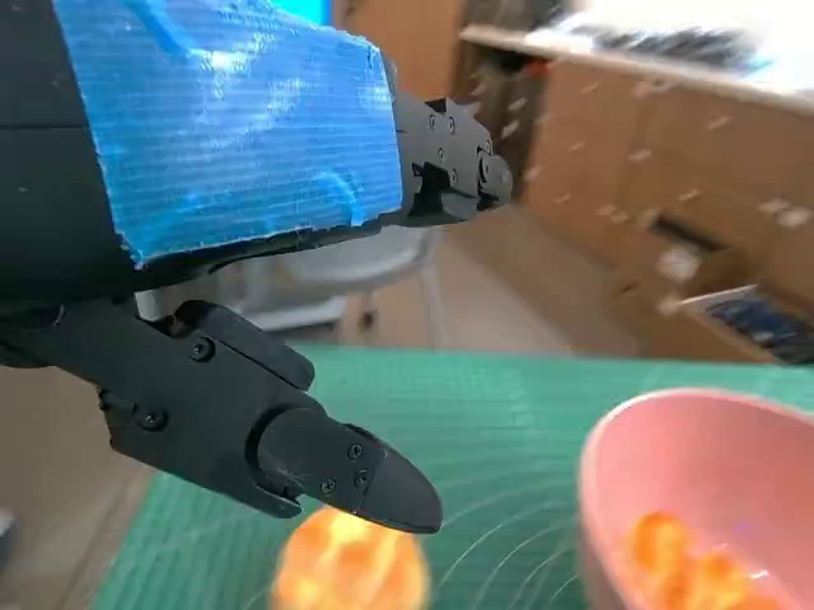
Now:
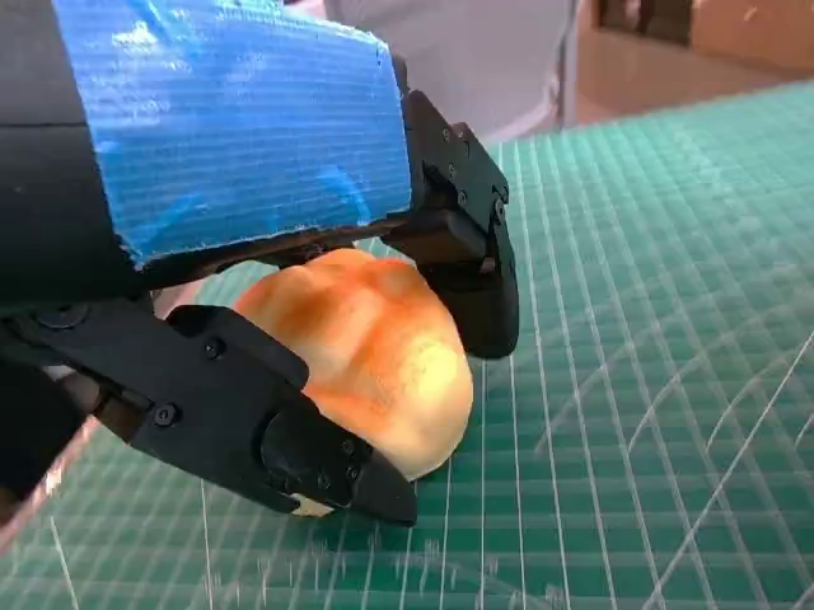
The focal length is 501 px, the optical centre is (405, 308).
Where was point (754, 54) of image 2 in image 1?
[552, 230]
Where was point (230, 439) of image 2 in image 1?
on the gripper
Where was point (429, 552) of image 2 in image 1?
out of view
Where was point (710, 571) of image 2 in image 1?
out of view
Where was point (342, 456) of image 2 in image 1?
on the gripper
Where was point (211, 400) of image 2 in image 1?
on the gripper
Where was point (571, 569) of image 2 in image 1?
out of view
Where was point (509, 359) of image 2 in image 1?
hidden
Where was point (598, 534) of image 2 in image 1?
out of view
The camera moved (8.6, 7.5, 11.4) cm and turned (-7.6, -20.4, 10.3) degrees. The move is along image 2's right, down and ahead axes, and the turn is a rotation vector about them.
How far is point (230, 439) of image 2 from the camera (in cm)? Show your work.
Match in image 1: it moves with the camera, so can't triangulate
Depth: about 8.1 cm
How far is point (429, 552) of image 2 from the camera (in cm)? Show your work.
Match in image 1: out of view, so can't triangulate
Depth: about 12.6 cm
